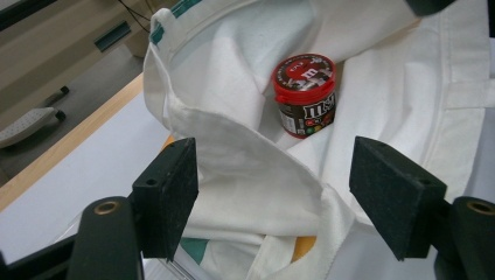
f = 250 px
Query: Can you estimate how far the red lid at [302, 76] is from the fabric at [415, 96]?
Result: 10.2 centimeters.
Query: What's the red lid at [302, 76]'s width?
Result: 6.2 centimeters.
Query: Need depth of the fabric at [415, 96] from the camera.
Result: 22.6 centimeters.
